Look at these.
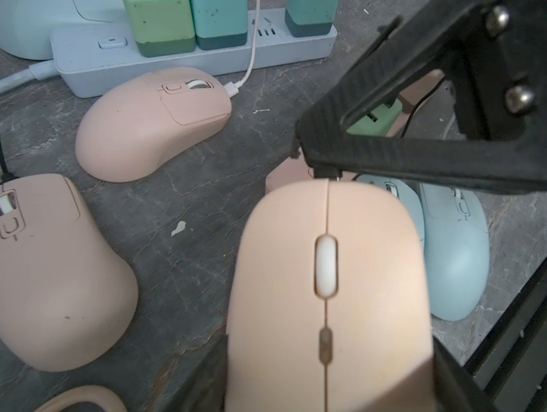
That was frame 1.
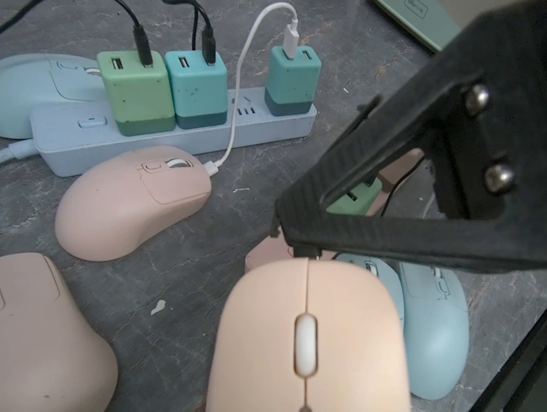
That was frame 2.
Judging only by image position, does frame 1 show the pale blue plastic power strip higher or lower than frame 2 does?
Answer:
Higher.
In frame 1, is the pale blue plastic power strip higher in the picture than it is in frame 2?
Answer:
Yes.
